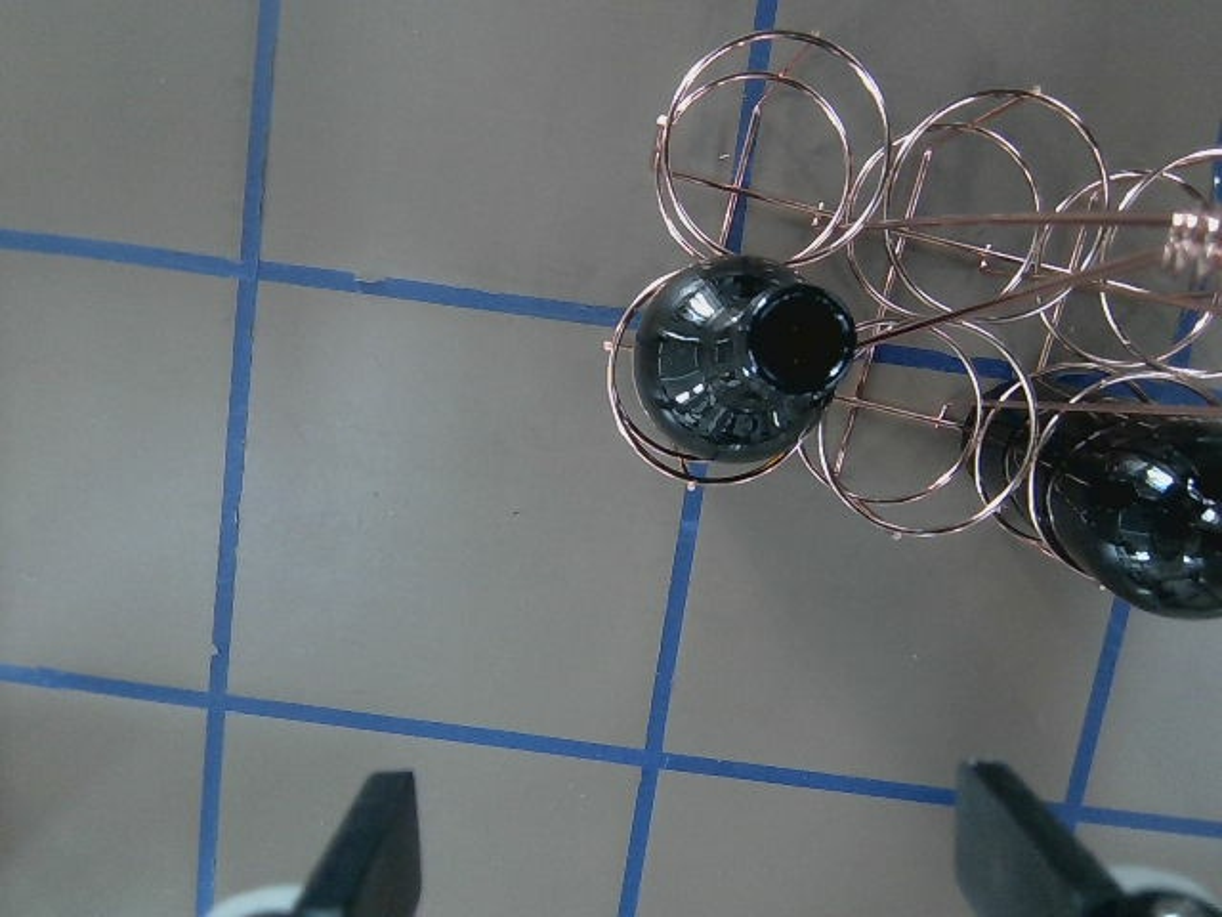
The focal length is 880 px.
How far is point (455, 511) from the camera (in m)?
0.473
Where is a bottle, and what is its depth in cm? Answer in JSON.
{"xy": [745, 344], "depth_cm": 20.6}
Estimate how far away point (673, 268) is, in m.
0.452
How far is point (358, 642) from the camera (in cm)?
48.5
